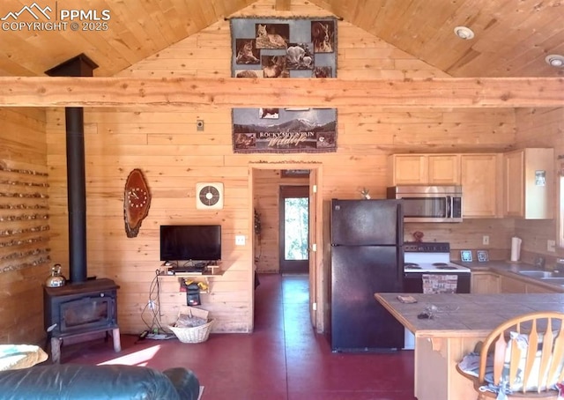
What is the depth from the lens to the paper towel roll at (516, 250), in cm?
435.2
